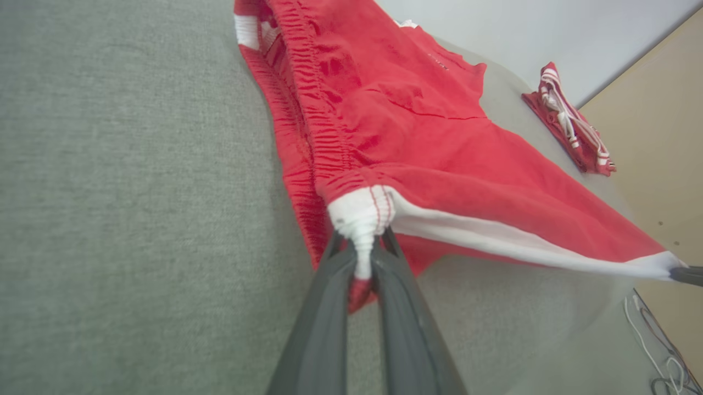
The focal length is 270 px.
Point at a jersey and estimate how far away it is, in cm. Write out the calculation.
Pixel: (572, 126)
Opposite edges: (539, 82), (597, 173)
Size in the image = sqrt((597 - 539)^2 + (173 - 82)^2) = 108 px
True size: about 16.6 cm
Depth = focal length * true size / size in the image = 270 * 16.6 / 108 = 41.5 cm
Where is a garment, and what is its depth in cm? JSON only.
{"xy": [417, 137], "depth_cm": 21.3}
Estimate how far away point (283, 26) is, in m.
0.161
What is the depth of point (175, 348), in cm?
9.4
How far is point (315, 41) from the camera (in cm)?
18.5
